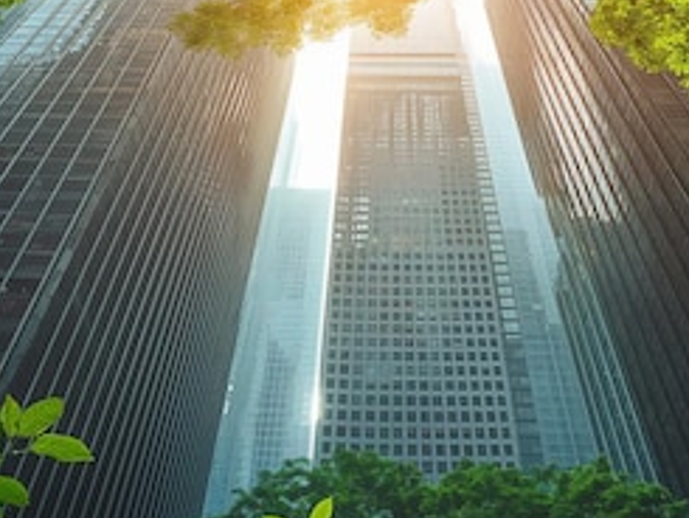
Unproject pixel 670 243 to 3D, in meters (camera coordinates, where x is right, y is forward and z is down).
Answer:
(18.46, 40.23, -0.99)

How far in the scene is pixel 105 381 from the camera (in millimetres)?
41431

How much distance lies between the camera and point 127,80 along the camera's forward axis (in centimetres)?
5319

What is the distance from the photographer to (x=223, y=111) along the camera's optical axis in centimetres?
7292

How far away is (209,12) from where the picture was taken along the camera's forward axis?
11618 mm

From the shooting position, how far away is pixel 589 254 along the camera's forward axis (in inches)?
2564

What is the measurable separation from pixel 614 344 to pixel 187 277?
3516cm

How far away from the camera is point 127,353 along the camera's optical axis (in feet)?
150

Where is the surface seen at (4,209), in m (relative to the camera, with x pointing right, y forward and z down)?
(-17.96, 40.47, -2.85)

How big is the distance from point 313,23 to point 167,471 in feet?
164

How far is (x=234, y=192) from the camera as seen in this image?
80.1 metres

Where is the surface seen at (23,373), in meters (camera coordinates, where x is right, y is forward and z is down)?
(-13.65, 33.38, 4.68)

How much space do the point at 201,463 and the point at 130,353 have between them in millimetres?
29481

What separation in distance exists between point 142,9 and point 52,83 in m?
15.3

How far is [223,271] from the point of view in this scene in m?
77.2

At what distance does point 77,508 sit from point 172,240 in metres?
23.9

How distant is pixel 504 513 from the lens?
65.3 feet
